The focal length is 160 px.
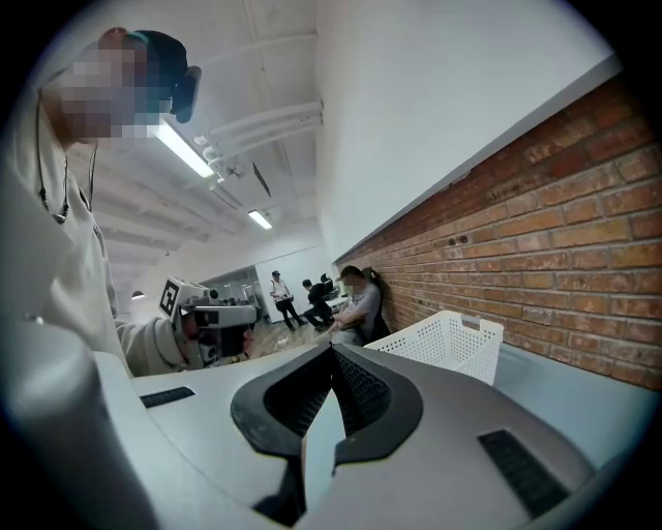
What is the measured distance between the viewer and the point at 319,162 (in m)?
2.105

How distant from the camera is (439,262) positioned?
2.374ft

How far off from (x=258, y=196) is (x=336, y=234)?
150.1 centimetres

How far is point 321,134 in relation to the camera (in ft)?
4.946

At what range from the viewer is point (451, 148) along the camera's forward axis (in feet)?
1.075

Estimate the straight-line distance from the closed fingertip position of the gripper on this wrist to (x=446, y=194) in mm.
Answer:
768

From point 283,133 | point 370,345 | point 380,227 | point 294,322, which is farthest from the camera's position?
point 294,322

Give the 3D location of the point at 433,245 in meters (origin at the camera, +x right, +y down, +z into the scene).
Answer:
(0.544, -0.122, 0.730)

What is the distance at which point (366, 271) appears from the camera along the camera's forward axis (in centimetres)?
158.5

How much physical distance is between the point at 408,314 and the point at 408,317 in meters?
0.030

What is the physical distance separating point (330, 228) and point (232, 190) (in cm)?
182.5

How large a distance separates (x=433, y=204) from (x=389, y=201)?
235 mm

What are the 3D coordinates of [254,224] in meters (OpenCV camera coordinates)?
(-2.455, -1.457, 4.655)

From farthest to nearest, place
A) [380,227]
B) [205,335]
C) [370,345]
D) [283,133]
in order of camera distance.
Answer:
[283,133] > [380,227] > [370,345] > [205,335]

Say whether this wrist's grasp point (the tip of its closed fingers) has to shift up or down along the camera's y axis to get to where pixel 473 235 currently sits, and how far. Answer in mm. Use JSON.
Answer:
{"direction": "up", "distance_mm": 186}

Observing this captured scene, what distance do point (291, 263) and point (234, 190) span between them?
2991 millimetres

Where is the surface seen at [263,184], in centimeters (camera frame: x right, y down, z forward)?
(-105.2, -131.5, 214.6)

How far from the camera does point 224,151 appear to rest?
49.06 inches

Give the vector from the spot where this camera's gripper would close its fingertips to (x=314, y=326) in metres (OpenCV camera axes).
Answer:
(-0.342, 1.220, 3.209)

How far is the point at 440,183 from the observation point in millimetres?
458

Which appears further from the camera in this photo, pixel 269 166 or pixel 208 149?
pixel 269 166

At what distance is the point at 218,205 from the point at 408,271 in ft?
13.318

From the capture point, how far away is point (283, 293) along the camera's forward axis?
389.3 centimetres

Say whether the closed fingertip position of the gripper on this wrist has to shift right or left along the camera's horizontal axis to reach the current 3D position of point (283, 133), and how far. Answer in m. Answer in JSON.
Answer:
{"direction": "left", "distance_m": 0.492}

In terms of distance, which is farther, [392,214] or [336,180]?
[336,180]

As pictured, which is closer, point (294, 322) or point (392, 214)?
point (392, 214)

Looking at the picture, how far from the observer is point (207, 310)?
0.655 feet
